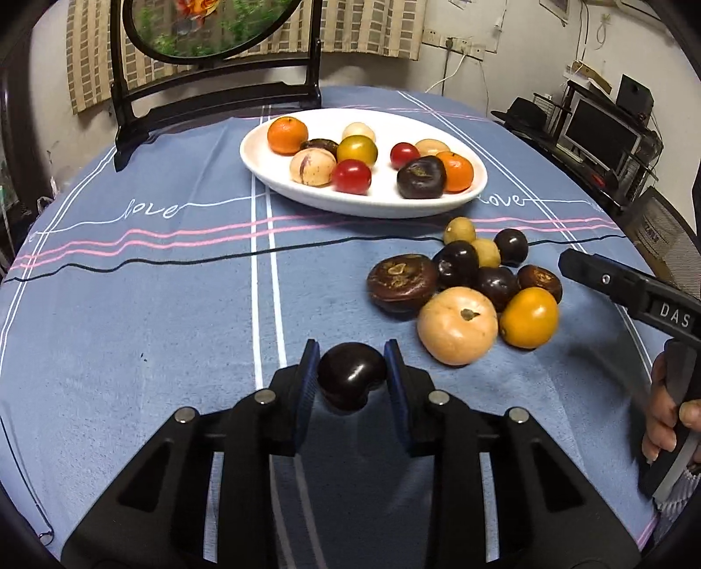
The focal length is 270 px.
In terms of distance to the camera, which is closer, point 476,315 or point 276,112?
point 476,315

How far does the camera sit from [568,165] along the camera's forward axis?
73.9cm

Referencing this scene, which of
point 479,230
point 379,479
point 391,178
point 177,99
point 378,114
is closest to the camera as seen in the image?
point 379,479

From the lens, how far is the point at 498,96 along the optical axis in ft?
3.305

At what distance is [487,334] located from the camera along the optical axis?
0.125 m

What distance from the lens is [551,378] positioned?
12.7 centimetres

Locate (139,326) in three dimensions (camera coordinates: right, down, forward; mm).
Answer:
(-134, 31, 130)

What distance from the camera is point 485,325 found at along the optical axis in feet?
0.413

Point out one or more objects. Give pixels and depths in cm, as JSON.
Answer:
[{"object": "cloth", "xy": [132, 333], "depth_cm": 12.6}]

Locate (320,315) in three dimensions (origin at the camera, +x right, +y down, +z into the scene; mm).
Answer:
(-17, 22, 154)

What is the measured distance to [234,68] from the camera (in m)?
0.307

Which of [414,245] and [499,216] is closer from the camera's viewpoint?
[414,245]

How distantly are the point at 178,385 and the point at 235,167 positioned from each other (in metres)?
0.231

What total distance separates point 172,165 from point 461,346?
357 mm

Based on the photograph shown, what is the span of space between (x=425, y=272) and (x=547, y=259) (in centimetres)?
15.6

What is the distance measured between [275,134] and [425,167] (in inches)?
6.26

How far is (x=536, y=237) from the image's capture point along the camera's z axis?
222mm

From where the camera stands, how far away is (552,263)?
20.1cm
